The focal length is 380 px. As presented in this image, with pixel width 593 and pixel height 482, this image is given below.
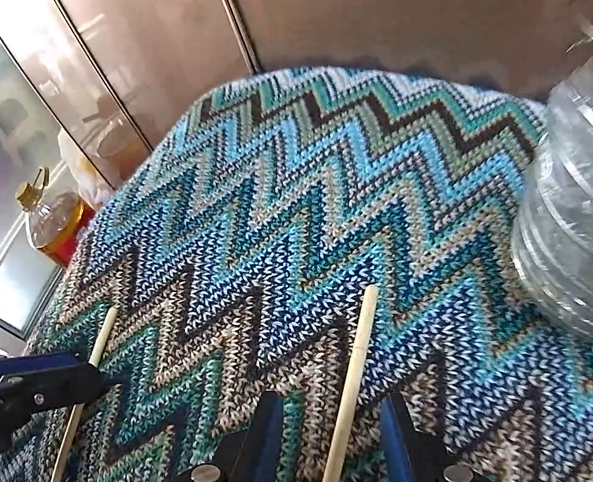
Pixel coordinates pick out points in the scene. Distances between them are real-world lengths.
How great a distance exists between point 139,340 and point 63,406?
56 millimetres

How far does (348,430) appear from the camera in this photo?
125mm

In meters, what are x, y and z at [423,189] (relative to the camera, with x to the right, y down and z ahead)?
(0.063, -0.027, 0.182)

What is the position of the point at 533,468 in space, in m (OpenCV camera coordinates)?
(0.085, 0.079, 0.097)

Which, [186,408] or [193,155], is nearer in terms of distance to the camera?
[186,408]

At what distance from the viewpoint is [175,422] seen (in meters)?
0.148

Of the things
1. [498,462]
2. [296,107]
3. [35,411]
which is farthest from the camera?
[296,107]

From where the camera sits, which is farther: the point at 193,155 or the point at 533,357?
the point at 193,155

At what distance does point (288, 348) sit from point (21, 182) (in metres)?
0.987

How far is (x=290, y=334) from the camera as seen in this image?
0.513 feet

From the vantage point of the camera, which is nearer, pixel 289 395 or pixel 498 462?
pixel 498 462

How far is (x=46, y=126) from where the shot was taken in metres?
0.810

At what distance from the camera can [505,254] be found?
0.494 ft

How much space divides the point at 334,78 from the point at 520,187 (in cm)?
15.9

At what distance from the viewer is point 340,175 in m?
0.202

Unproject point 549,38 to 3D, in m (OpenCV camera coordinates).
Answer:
(0.150, -0.135, 0.172)

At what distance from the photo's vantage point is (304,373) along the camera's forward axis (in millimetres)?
145

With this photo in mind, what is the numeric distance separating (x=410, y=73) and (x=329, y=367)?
0.224 m

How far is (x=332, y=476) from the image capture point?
11.5cm

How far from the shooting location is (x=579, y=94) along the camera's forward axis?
0.228 ft

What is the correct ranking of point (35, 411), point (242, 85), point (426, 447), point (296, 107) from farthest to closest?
point (242, 85)
point (296, 107)
point (35, 411)
point (426, 447)

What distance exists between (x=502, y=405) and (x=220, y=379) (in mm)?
116

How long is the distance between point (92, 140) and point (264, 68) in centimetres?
46.8
